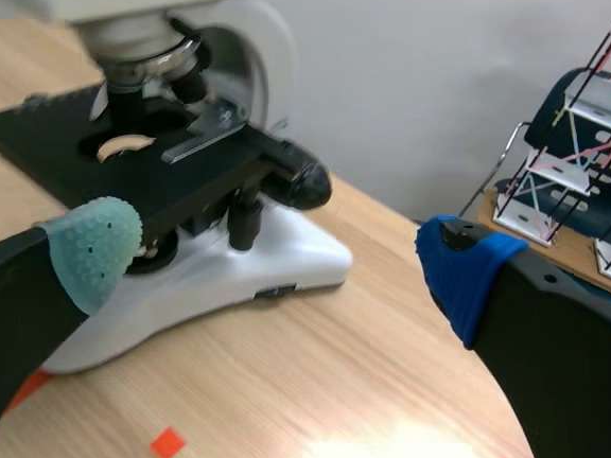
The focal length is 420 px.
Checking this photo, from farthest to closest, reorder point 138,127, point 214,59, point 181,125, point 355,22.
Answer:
point 355,22, point 214,59, point 181,125, point 138,127

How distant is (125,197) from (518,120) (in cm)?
142.6

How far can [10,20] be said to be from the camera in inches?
29.54

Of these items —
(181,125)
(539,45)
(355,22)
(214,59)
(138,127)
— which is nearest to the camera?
(138,127)

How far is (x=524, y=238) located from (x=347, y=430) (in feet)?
2.98

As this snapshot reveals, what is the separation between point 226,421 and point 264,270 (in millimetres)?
131

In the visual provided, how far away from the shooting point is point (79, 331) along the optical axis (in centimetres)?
31.1

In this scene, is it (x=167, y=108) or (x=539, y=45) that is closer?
(x=167, y=108)

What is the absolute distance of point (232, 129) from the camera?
0.965ft

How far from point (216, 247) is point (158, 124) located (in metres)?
0.12

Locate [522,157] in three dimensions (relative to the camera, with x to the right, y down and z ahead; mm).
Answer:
(742, -245, 1399)

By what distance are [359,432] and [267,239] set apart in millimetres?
190

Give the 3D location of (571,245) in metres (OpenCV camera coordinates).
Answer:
(0.713, 0.044, 1.097)

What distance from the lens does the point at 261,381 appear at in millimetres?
367

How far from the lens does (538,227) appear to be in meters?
1.11

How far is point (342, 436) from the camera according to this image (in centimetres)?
34.7

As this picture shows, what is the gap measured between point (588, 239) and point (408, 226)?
0.87 meters

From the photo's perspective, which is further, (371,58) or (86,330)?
(371,58)

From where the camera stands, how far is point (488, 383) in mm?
412

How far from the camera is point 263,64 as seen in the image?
0.956 ft

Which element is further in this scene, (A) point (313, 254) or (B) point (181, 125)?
(A) point (313, 254)

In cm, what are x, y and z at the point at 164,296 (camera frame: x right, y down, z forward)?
(-11.4, 5.5, 33.8)

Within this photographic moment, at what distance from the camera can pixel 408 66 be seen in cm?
118.5
